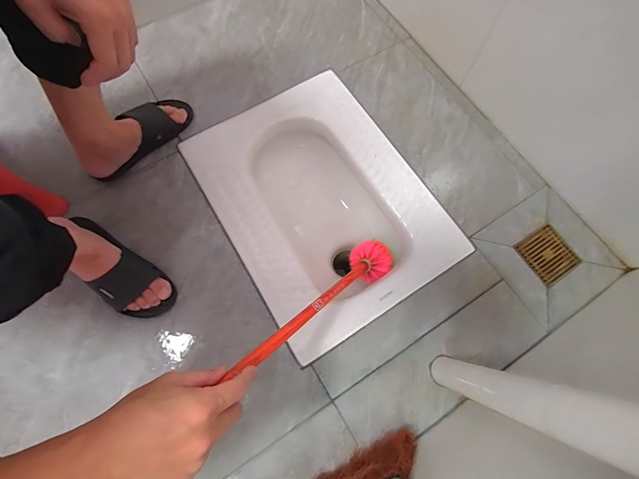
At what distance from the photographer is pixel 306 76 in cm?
72.0

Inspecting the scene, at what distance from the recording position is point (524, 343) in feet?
1.78

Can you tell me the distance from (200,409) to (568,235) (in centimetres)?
74.3

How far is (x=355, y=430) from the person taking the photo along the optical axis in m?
0.51

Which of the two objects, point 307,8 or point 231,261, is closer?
point 231,261

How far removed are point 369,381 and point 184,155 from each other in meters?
0.60

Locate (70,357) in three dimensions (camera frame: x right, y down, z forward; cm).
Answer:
(-44.5, 21.1, 52.7)

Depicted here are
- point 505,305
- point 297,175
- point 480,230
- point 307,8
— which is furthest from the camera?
point 307,8

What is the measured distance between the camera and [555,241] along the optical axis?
616 mm

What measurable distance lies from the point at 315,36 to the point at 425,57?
284 mm

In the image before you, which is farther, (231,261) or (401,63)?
(401,63)

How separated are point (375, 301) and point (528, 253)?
341 mm

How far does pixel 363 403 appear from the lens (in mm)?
520

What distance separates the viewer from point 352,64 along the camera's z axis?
2.394 feet

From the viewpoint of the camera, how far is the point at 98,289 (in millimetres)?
518

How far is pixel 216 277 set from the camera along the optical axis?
581 millimetres

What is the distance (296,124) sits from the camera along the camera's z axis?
686mm

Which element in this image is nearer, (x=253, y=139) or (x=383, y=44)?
(x=253, y=139)

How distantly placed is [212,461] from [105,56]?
57.8cm

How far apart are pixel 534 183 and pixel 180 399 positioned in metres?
0.77

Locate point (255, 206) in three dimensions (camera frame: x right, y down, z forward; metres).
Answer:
(-0.135, -0.071, 0.621)

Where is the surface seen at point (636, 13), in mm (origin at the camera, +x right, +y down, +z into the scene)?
(465, -332, 429)

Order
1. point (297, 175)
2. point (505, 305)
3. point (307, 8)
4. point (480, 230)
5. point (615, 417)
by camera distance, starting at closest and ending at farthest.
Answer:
1. point (615, 417)
2. point (505, 305)
3. point (480, 230)
4. point (297, 175)
5. point (307, 8)
